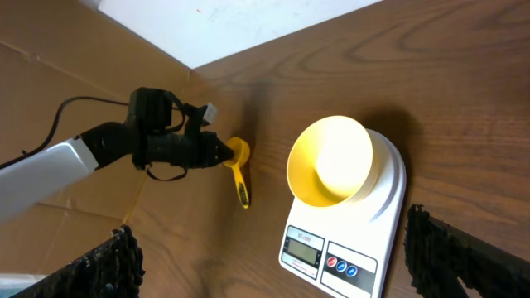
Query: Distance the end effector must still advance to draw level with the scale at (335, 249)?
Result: 7.3 in
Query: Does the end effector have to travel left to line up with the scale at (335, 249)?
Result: no
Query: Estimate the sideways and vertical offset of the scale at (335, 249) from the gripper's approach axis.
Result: right 3.6 in, down 7.5 in
